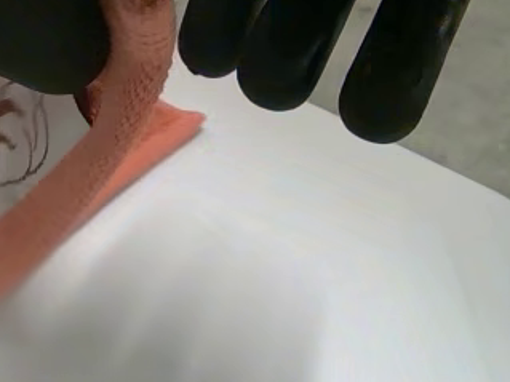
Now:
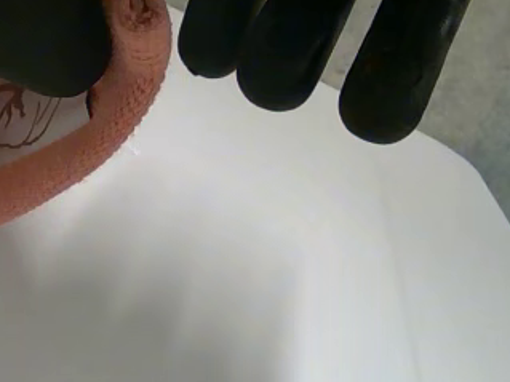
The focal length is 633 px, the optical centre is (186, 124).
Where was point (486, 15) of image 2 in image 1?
out of view
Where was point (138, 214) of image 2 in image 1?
[218, 294]
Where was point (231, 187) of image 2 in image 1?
[304, 259]
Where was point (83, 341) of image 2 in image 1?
out of view
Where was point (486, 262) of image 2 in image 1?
out of view
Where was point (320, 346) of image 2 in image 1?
out of view
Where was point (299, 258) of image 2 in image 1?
[381, 336]
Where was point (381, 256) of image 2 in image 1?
[463, 330]
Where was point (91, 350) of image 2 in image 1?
out of view
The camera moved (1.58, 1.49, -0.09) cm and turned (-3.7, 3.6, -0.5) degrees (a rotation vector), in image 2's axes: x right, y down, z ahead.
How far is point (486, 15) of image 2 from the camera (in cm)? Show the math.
In image 1: out of view, so can't triangulate
Estimated depth ≈ 61.1 cm
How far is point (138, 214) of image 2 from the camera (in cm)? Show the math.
In image 1: (218, 294)
Lens distortion: small
Without the rotation = (218, 294) rotated by (3.7, -3.6, 0.5) degrees = (177, 251)
Parallax in x = 177 - 138 = 39 px
Pixels from centre = 177 - 186 = -9 px
Depth = (focal length * move right - pixels from centre * move ahead) / parallax = (633 * 1.58 - (-9) * (-0.09)) / 39 = (1000.14 - 0.81) / 39 = 999.33 / 39 = 25.6 cm
